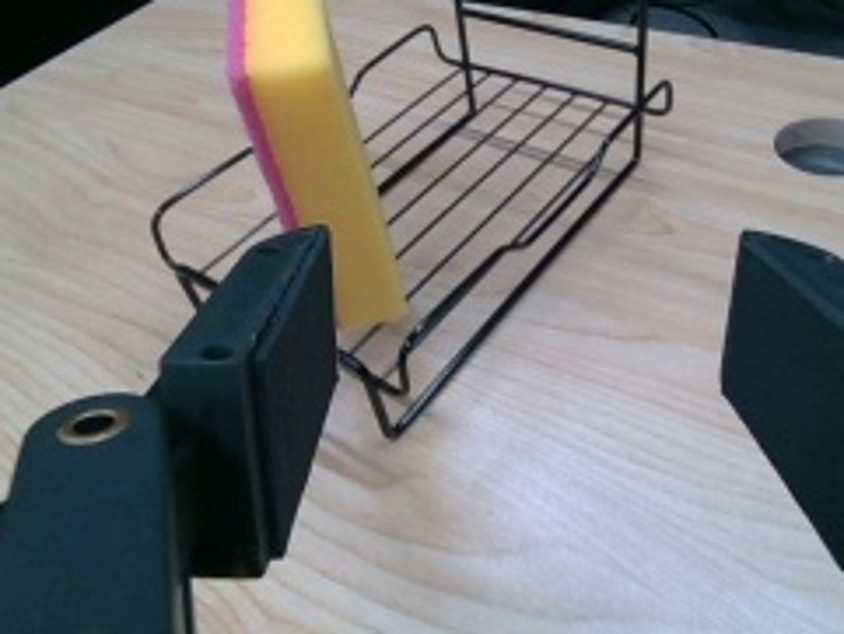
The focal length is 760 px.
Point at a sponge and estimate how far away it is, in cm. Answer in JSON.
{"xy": [309, 155], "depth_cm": 22.8}
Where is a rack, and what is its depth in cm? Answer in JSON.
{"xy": [499, 134], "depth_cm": 42.6}
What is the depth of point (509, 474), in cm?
26.9
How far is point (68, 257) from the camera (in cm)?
40.3
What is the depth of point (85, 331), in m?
0.359
